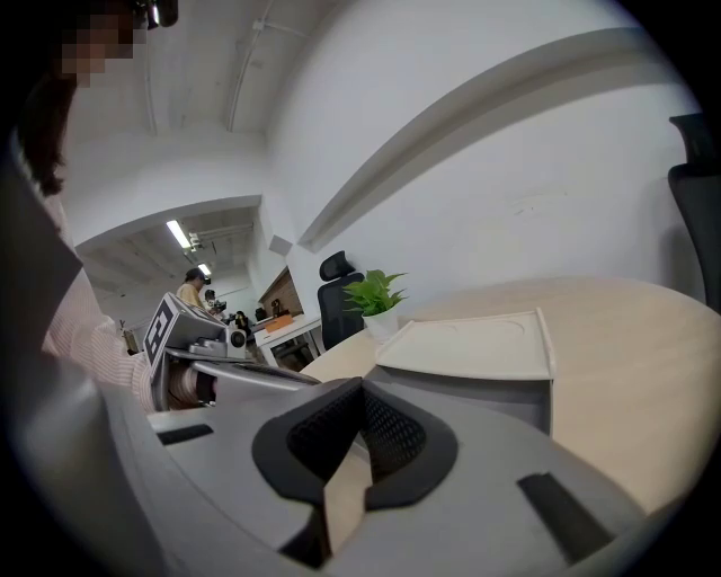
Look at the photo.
**Question:** Can you tell if the point at (409,437) is more than 10 centimeters away from the camera? (yes/no)
**Answer:** No

**Question:** Roughly how far is the point at (505,291) from the point at (469,154) in the actual scene? (in cm)
**Answer:** Around 56.6 centimeters

**Question:** From the point at (281,291), how far is the point at (299,210)? (in cm)
**Answer:** Around 221.4 centimeters

**Question:** Looking at this photo, what's the depth of the point at (505,291)? (in cm)
**Answer:** Around 51.4 centimeters

**Question:** what is distance of the point at (283,196) to the camera
(in cm)
**Answer:** Around 150.9 centimeters

**Question:** the point at (281,291) or the point at (469,154) nearer to camera
**Answer:** The point at (469,154)

